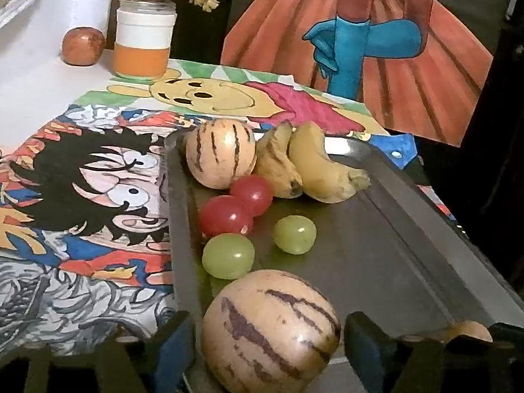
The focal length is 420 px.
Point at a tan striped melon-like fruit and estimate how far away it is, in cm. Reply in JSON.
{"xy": [269, 330], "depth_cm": 13.0}
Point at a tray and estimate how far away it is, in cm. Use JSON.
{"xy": [386, 256], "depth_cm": 26.9}
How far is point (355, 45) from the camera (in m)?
0.815
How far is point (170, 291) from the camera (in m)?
0.203
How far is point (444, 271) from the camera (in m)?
0.265
